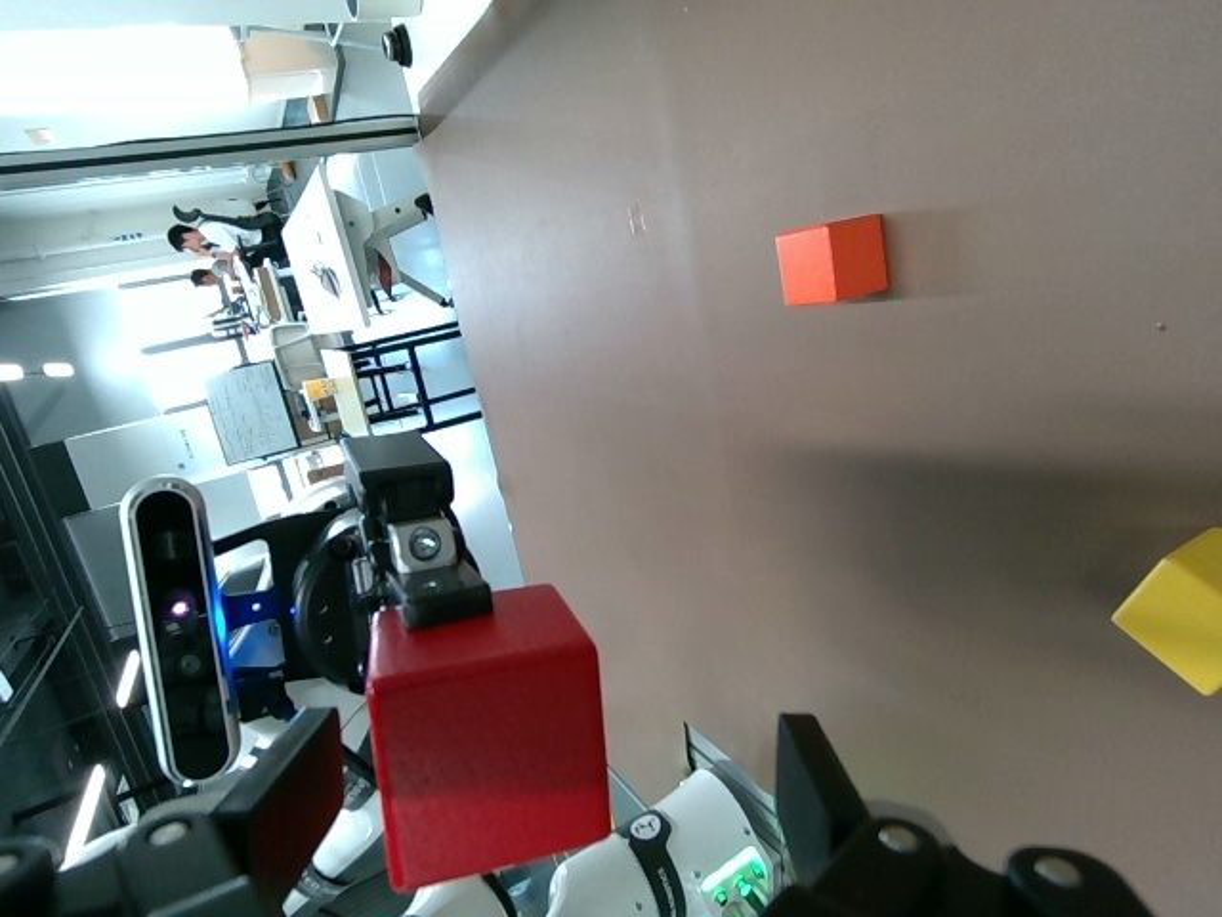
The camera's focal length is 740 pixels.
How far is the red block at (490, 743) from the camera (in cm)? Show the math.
Actual span ≈ 7.6 cm
Endpoints: (474, 619), (506, 863)
Span in the image = √((506 − 474)² + (863 − 619)²) = 246 px
Depth = focal length × actual span / span in the image = 740 × 7.6 / 246 = 22.9 cm
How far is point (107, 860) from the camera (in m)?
0.10
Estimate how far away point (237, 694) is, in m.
0.32
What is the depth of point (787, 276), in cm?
50.9
